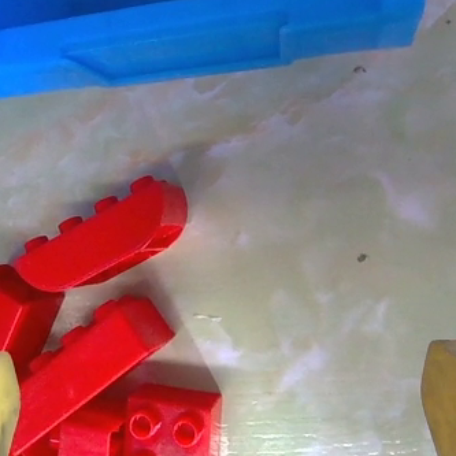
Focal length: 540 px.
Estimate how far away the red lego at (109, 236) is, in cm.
20.0
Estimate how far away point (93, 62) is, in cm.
18.4
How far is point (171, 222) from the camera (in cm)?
19.8
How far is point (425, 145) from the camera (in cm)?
19.8
